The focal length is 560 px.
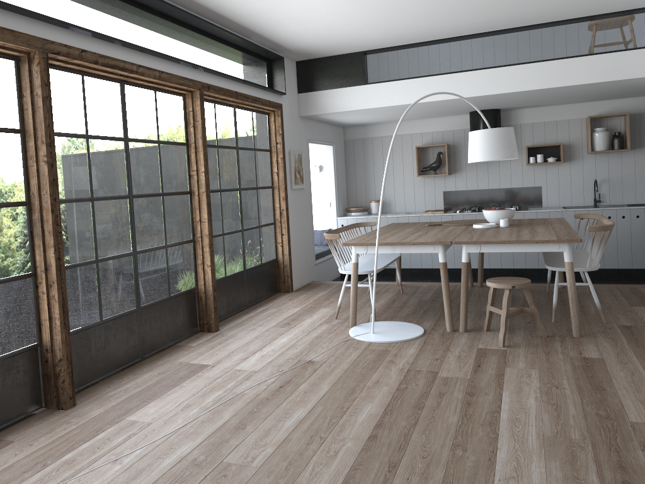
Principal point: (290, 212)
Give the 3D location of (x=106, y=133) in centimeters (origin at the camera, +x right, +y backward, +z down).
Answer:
(-133, -402, -57)

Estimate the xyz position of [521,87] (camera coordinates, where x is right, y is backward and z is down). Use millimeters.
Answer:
(2525, -6081, -1357)

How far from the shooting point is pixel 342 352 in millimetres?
4198

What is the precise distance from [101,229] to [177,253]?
945 mm

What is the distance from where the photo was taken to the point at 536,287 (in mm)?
6112

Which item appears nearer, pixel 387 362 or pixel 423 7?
pixel 387 362

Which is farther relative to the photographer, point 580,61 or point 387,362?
point 580,61

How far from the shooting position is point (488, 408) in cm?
304

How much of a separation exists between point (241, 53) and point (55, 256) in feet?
11.1

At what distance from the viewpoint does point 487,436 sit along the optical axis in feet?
8.93

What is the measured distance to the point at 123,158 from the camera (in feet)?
13.7

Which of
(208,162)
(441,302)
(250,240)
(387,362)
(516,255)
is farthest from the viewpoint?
(516,255)

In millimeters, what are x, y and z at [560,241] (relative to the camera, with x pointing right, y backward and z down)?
(2035, -4186, 222)

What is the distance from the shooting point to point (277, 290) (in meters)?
6.66

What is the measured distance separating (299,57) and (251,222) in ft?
7.35

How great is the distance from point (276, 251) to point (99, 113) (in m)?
3.17

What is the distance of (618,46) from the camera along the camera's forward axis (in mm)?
5770

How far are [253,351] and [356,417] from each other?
4.90ft

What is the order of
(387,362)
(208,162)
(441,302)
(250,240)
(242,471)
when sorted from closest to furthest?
(242,471), (387,362), (208,162), (441,302), (250,240)

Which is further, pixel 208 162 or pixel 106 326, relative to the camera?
pixel 208 162

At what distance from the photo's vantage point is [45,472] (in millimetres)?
2635

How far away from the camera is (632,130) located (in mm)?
7341

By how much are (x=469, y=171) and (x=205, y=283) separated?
4.78 metres
